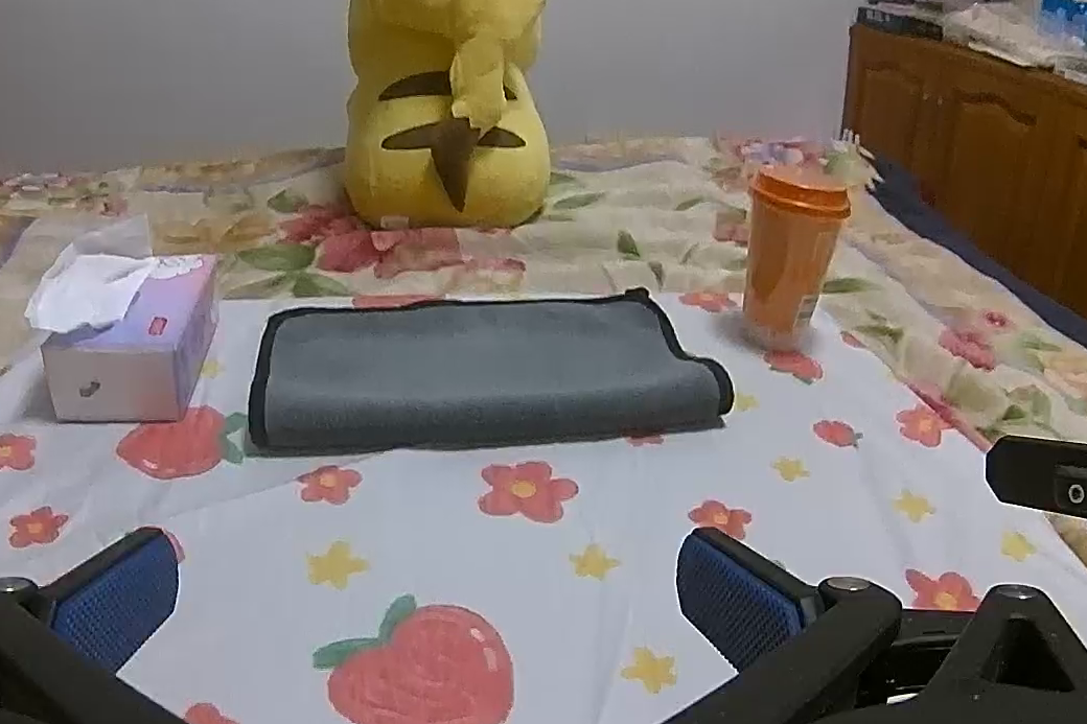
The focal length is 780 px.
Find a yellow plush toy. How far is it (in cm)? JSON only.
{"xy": [445, 143], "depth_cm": 77.8}
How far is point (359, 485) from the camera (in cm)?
42.1
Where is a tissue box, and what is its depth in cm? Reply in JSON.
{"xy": [132, 370], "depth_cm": 45.5}
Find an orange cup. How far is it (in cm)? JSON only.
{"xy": [800, 209], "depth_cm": 51.7}
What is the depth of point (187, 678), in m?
0.297
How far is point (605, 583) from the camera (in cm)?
35.6
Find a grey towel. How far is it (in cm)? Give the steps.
Pixel: (434, 374)
Edge pixels: (252, 384), (712, 360)
Span in the image = √((712 − 252)² + (384 − 360)²) = 461 px
Physical span ≈ 29.8 cm
Distance = focal length × physical span ÷ span in the image = 780 × 29.8 ÷ 461 = 50.4 cm
